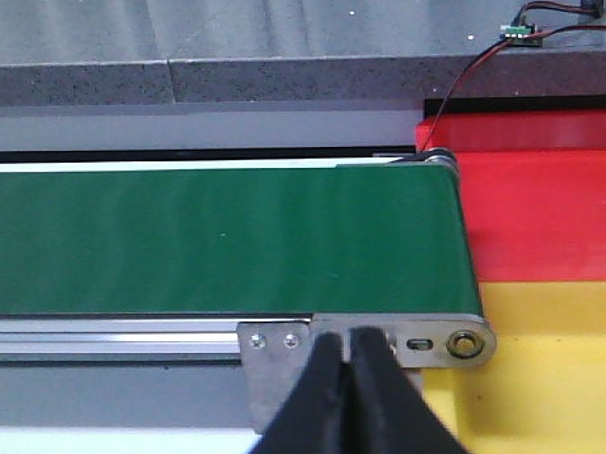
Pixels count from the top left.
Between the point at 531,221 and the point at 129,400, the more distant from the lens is the point at 531,221.
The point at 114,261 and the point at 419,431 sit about twenty-nine centimetres from each other.
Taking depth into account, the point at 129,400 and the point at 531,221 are thirty centimetres apart.
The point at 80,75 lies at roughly fifty-eight centimetres from the camera.
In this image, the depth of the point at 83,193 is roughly forty-one centimetres.
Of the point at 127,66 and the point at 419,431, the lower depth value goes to the point at 419,431.
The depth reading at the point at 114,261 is thirty-four centimetres.
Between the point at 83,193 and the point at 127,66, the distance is twenty centimetres.
